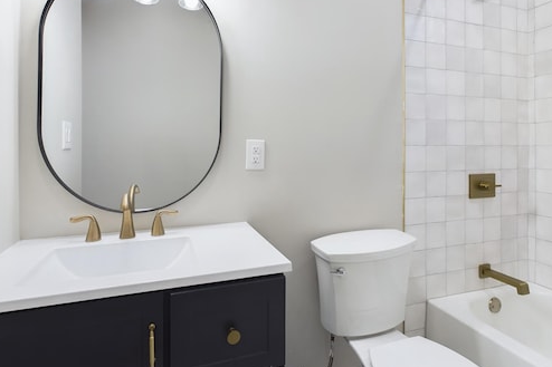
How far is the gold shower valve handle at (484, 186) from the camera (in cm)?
174.1
